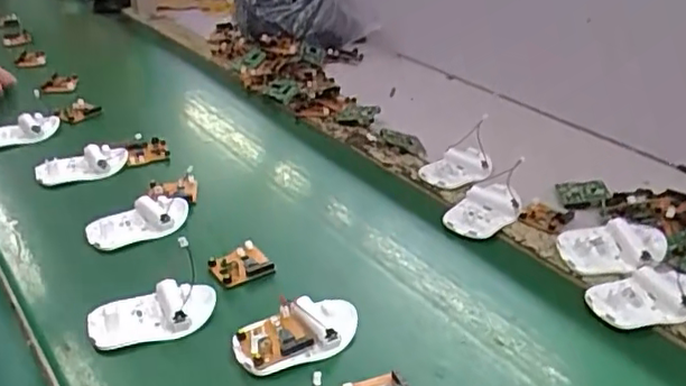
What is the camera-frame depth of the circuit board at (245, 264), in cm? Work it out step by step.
Edges: (215, 278), (264, 254)
Real size across the line of sight ≈ 4.9 cm
Apparent size = √((264 − 215)² + (278 − 254)²) = 55 px
Focal length ≈ 660 px
Distance = focal length × real size / apparent size = 660 × 4.9 / 55 = 58.8 cm
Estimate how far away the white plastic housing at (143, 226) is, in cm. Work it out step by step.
Edges: (85, 234), (189, 207)
Real size across the line of sight ≈ 10.7 cm
Apparent size = √((189 − 85)² + (234 − 207)²) = 107 px
Distance = focal length × real size / apparent size = 660 × 10.7 / 107 = 66.0 cm
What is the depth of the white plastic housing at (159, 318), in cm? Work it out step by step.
Edges: (86, 322), (217, 301)
Real size across the line of sight ≈ 10.5 cm
Apparent size = √((217 − 86)² + (322 − 301)²) = 133 px
Distance = focal length × real size / apparent size = 660 × 10.5 / 133 = 52.1 cm
